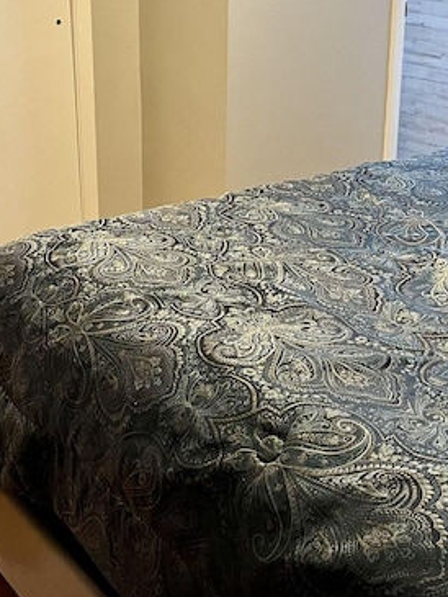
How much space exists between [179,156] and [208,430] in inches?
92.5

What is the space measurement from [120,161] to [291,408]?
2576 mm

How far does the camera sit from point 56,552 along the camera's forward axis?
1.71 meters

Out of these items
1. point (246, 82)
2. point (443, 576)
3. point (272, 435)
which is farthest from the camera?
point (246, 82)

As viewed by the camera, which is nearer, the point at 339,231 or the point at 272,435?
the point at 272,435

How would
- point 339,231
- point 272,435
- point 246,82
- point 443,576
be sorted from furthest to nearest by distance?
point 246,82
point 339,231
point 272,435
point 443,576

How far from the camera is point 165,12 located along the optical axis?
338 centimetres

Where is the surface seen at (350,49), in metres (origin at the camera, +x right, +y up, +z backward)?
(0.43, 0.85, -3.42)

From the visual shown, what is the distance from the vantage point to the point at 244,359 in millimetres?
1372

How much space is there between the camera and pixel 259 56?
3225mm

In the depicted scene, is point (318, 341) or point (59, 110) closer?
point (318, 341)

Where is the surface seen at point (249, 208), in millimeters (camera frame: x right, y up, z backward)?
(49, 176, -1960)

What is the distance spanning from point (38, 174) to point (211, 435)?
2.41 meters

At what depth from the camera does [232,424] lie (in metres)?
1.27

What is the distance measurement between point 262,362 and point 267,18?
2077 millimetres

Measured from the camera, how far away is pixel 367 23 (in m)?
3.42

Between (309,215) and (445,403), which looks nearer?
(445,403)

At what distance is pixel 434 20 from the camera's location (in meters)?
4.73

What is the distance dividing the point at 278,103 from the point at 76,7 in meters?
0.78

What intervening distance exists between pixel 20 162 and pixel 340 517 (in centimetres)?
259

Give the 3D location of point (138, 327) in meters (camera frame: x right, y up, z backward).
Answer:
(-0.13, -0.04, -1.48)

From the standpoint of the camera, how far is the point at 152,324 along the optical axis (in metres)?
1.48

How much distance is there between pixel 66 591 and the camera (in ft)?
5.56
